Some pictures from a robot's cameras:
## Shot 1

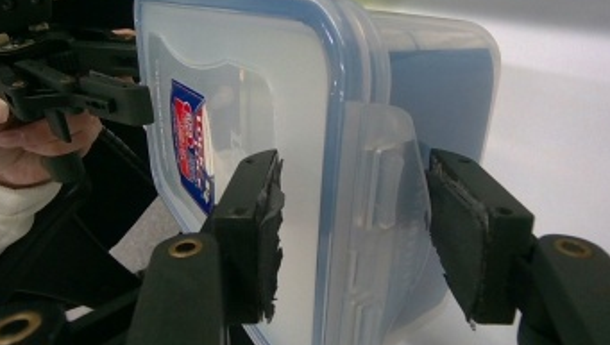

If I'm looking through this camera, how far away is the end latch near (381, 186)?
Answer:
0.101 metres
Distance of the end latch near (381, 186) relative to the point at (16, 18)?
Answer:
0.268 metres
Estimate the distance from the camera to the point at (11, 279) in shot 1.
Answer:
0.468 metres
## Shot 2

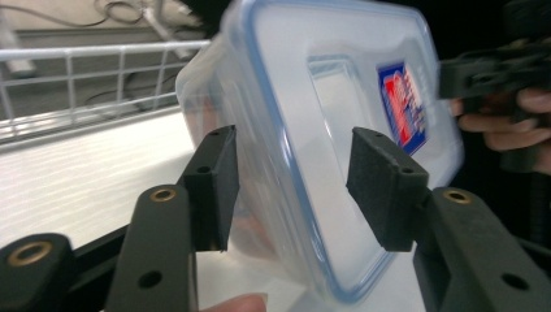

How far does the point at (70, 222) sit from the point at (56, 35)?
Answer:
1.656 metres
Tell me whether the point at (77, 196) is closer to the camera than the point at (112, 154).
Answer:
yes
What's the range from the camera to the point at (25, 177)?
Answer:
0.137 metres
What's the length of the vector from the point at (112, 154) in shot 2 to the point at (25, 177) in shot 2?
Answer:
0.040 metres
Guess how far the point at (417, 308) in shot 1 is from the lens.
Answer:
0.161 metres
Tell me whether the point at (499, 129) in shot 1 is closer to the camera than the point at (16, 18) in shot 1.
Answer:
yes
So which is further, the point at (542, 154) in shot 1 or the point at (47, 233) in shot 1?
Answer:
the point at (47, 233) in shot 1
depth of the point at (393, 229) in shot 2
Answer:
0.083 metres
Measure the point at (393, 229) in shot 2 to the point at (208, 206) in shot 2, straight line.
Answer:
0.054 metres
